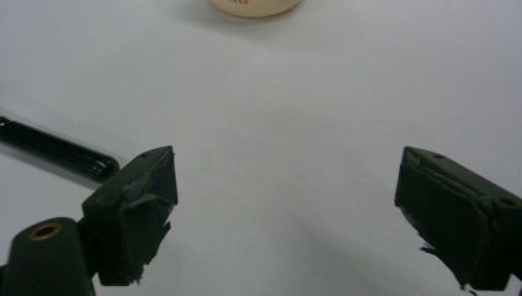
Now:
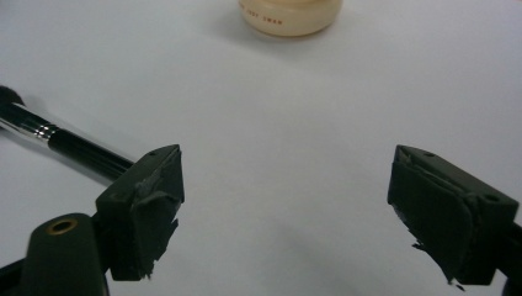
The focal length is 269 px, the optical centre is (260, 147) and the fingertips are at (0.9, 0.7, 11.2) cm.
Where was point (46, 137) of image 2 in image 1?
out of view
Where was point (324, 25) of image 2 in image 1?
[292, 4]
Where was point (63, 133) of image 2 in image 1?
[14, 125]
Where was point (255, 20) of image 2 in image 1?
[220, 1]
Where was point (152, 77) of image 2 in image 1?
[116, 65]
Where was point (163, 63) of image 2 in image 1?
[127, 51]
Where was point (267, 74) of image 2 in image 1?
[236, 56]
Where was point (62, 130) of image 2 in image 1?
[14, 122]
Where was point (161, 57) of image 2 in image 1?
[125, 45]
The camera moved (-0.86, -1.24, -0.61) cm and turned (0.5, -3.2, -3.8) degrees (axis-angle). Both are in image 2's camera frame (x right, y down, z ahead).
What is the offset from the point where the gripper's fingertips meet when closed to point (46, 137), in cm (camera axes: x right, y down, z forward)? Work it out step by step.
Match in image 1: out of view, so can't triangulate
Depth by eye: about 17.5 cm
Right of the camera: about -14.1 cm
Down from the camera: about -0.6 cm
Offset = (right, down, depth) - fingertips = (-14.1, -0.6, 17.5) - (0.9, 0.7, 11.2) = (-15.0, -1.3, 6.3) cm
Between the fingers? no
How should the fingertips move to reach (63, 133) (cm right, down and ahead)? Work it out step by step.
Match in image 1: (14, 125)
Lens distortion: small
With the camera's turn undone = (14, 125) rotated by (-0.5, 3.2, 3.8) degrees = (42, 113)
Shift in x = 42 - 63 = -21 px
Pixels from centre = 42 - 260 = -218 px
Depth = (focal length * move right - pixels from centre * move ahead) / shift = (269 * (-0.86) - (-218) * (-0.61)) / (-21) = (-231.34 - 132.98) / (-21) = -364.32 / (-21) = 17.3 cm
Right of the camera = (x - centre x) * depth / focal length = (63 - 260) * 17.3 / 269 = -12.7 cm
Down from the camera = (y - centre y) * depth / focal length = (133 - 147) * 17.3 / 269 = -0.9 cm
Offset = (right, down, depth) - fingertips = (-12.7, -0.9, 17.3) - (0.9, 0.7, 11.2) = (-13.6, -1.6, 6.1) cm
Between the fingers? no
